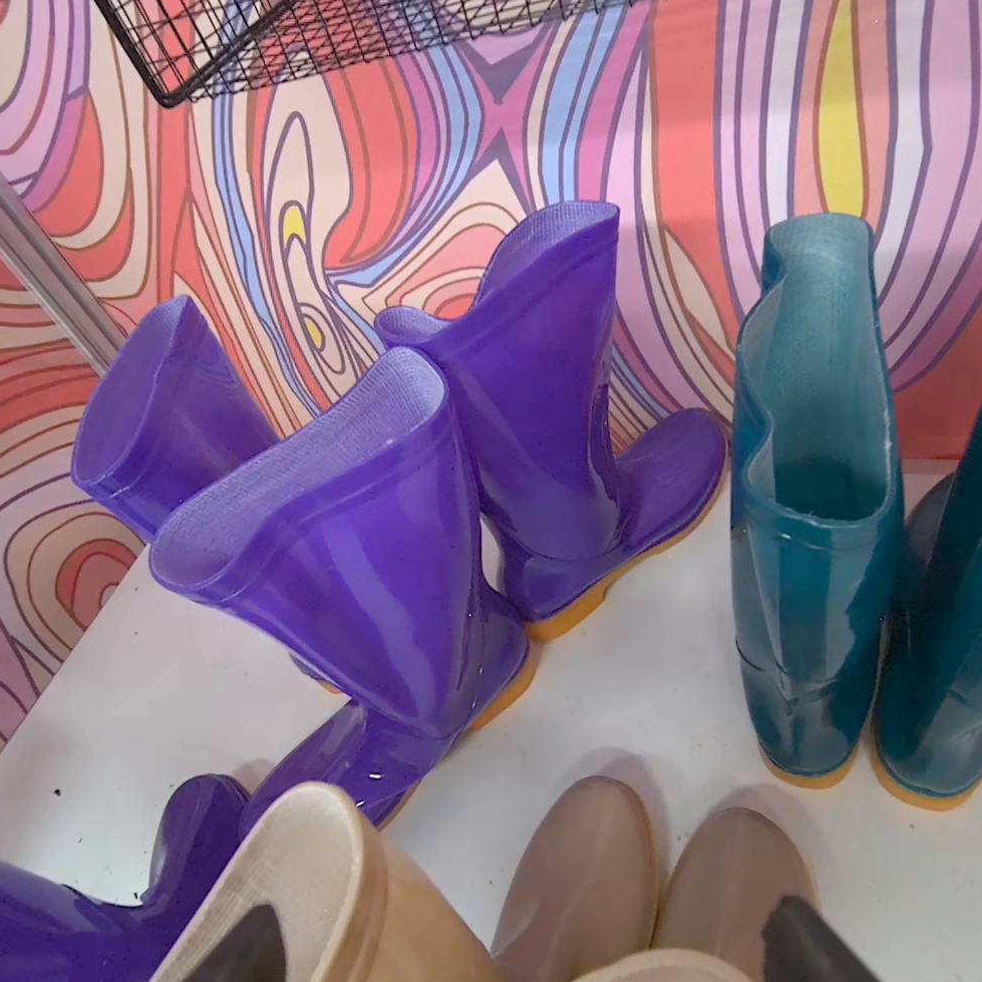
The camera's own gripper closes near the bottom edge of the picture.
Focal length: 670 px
sideways and up-down end effector shift to the teal boot shaft @ (814, 447):
right 10 centimeters, then up 1 centimeter
forward end effector travel left to the purple boot @ (580, 511):
36 centimeters
end effector to the teal boot shaft @ (814, 447) axial:
16 centimeters
